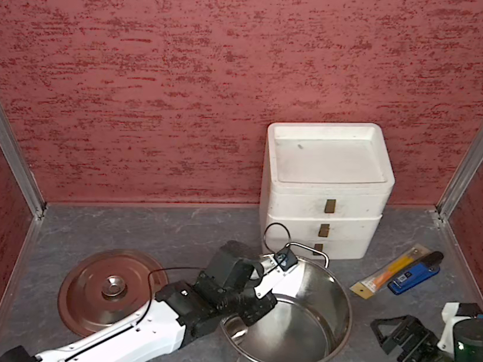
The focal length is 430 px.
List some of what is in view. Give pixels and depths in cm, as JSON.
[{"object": "blue stapler", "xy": [429, 265], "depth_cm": 106.2}]
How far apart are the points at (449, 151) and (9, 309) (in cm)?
119.7
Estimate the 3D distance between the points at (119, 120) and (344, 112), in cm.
55.1
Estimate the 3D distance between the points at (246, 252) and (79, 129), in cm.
64.4
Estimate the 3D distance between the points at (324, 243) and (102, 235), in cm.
59.4
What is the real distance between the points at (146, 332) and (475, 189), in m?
1.022
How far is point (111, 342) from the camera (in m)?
0.502
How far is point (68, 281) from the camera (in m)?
1.062
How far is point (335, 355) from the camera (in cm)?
76.8
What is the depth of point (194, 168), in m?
1.170
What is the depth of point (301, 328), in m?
0.990
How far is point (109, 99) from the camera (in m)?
1.004
